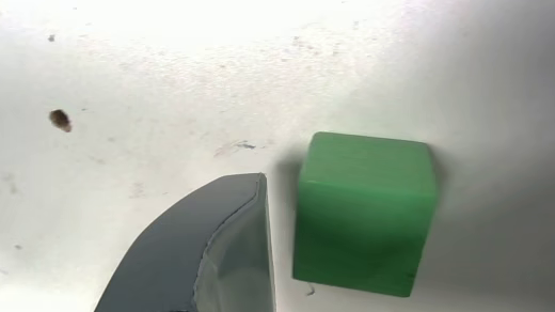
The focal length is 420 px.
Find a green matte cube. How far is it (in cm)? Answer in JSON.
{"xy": [364, 216], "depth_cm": 12.3}
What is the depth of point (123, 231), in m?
0.206
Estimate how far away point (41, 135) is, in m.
0.187
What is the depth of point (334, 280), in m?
0.137
